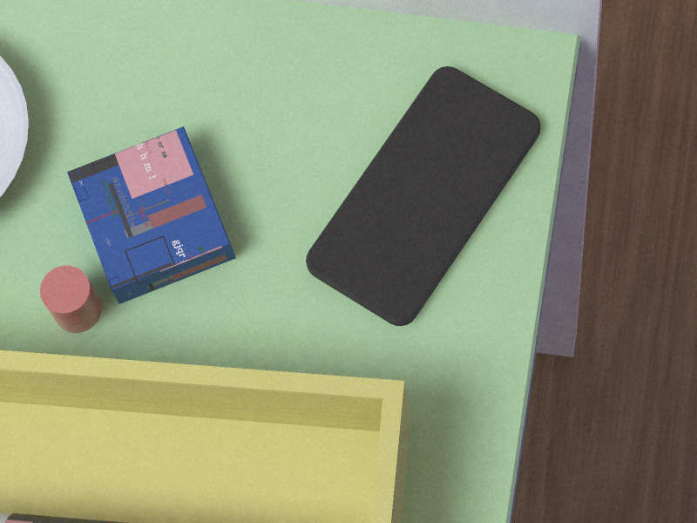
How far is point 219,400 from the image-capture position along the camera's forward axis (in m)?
1.22

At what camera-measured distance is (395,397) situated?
118.3 centimetres

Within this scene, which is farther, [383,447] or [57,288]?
[57,288]

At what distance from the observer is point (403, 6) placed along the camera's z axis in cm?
132.8

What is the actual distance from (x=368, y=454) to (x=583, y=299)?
75.9cm

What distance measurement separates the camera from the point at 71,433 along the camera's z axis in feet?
4.15

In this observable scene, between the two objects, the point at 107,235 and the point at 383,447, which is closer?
the point at 383,447

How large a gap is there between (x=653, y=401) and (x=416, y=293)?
71.6 cm

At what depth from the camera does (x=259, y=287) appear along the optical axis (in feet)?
4.23

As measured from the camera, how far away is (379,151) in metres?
1.30

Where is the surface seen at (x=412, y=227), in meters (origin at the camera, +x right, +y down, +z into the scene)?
(0.037, -0.020, 1.285)

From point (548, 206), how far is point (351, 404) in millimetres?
182

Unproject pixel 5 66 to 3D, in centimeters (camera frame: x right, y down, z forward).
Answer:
(-20.3, -11.6, 131.7)

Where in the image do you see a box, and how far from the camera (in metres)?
[151,215], 1.279 metres

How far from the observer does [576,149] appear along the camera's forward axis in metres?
1.50

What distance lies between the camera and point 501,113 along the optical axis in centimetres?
130.3

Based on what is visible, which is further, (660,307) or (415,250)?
(660,307)

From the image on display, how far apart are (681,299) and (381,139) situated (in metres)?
0.72
